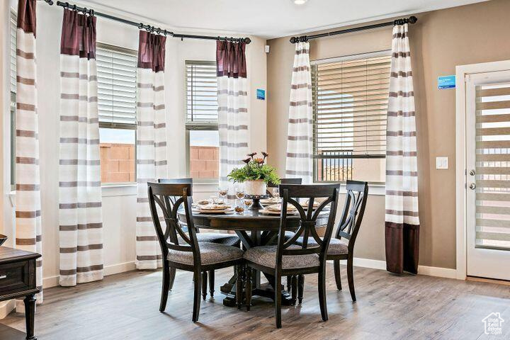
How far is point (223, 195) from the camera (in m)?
3.830
